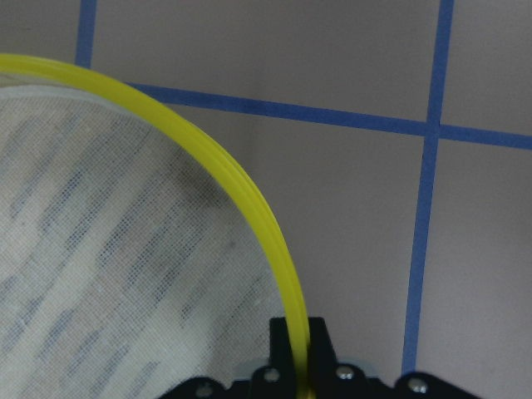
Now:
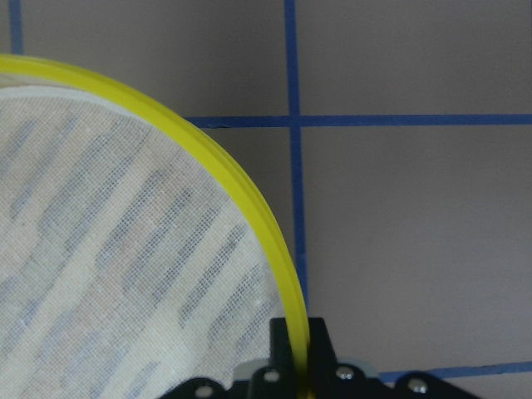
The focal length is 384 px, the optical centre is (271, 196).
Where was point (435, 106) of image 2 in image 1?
[284, 92]
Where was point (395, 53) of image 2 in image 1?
[236, 11]
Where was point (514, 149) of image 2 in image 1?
[392, 166]
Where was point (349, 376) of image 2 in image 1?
on the gripper
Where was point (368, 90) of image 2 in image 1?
[191, 56]
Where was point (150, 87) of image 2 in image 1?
out of view
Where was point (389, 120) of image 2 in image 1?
[215, 102]
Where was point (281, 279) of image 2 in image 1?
moved
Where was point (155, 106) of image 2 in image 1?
moved
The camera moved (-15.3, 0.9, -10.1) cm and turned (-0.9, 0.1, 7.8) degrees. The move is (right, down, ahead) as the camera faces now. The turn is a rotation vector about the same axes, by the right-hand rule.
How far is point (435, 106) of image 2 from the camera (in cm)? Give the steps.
Match in image 1: (284, 92)
Lens distortion: small
With the camera's turn undone = (284, 92) rotated by (0.9, -0.1, -7.8) degrees = (269, 85)
Parallax in x = 269 - 435 = -166 px
Pixels from centre = 269 - 271 = -2 px
Depth = (focal length * move right - pixels from centre * move ahead) / parallax = (384 * (-15.3) - (-2) * (-10.1)) / (-166) = (-5875.2 - 20.2) / (-166) = -5895.4 / (-166) = 35.5 cm
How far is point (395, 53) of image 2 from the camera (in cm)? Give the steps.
Match in image 1: (236, 11)
Lens distortion: small
With the camera's turn undone = (236, 11) rotated by (0.9, -0.1, -7.8) degrees = (210, 10)
Parallax in x = 210 - 395 = -185 px
Pixels from centre = 210 - 271 = -61 px
Depth = (focal length * move right - pixels from centre * move ahead) / parallax = (384 * (-15.3) - (-61) * (-10.1)) / (-185) = (-5875.2 - 616.1) / (-185) = -6491.3 / (-185) = 35.1 cm
